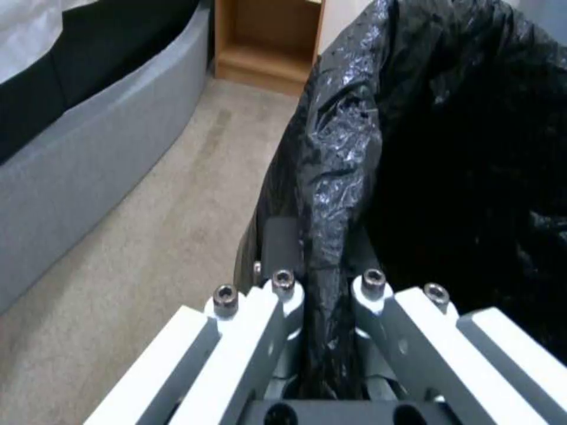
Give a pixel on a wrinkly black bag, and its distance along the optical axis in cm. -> (336, 177), 10 centimeters
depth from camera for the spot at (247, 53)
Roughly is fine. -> 120 centimeters.
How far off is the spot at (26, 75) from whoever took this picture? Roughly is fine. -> 43 centimeters.
